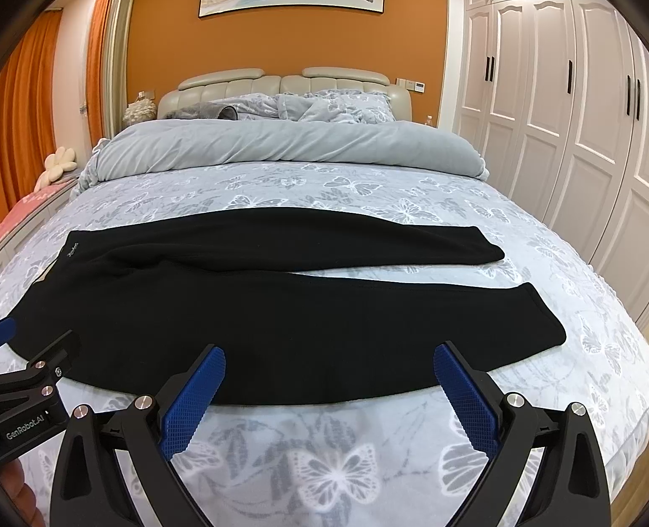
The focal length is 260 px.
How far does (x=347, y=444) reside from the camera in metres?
0.173

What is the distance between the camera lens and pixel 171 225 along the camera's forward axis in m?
0.421

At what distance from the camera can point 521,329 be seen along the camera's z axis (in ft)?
0.847

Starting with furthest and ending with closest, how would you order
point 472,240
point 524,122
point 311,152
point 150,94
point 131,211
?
point 150,94 → point 524,122 → point 311,152 → point 131,211 → point 472,240

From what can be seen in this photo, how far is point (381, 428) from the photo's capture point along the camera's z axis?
184mm

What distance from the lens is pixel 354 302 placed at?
297mm

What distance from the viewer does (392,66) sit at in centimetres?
160.2

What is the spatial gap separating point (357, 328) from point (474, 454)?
17.7 cm

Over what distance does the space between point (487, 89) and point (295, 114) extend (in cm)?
149.6

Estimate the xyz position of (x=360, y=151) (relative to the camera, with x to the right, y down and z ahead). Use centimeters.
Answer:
(12.1, -38.7, 84.1)

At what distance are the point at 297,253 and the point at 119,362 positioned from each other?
0.273 metres

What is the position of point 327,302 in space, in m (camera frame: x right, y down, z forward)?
(0.004, 0.044, 0.295)

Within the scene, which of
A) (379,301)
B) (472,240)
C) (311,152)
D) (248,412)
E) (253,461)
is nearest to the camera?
(253,461)

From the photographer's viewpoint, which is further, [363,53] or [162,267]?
[363,53]

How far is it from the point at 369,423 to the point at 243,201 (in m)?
0.508

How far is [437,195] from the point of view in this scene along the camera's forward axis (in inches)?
25.72

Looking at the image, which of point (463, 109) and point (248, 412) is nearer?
point (248, 412)

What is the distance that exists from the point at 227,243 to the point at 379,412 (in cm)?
30.7

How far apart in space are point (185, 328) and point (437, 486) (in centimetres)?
28.6

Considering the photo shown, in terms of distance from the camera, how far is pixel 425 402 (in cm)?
20.3

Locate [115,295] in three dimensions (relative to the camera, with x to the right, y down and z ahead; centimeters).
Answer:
(-28.4, 4.0, 27.0)

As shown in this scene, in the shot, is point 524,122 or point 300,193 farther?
point 524,122

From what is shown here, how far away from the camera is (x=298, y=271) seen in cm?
35.0
